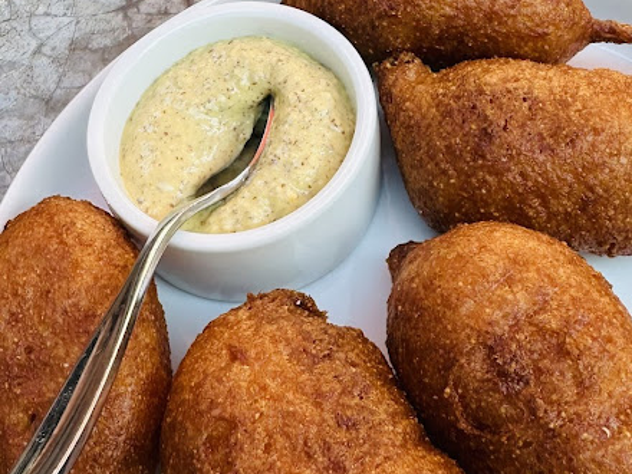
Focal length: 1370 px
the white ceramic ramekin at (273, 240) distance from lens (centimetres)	31
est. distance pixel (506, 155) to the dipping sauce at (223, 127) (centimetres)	7
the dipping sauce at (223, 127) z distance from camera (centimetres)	33
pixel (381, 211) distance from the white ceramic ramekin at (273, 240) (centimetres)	4
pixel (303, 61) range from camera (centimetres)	34
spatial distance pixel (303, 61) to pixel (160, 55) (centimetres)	4
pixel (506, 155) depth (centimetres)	32
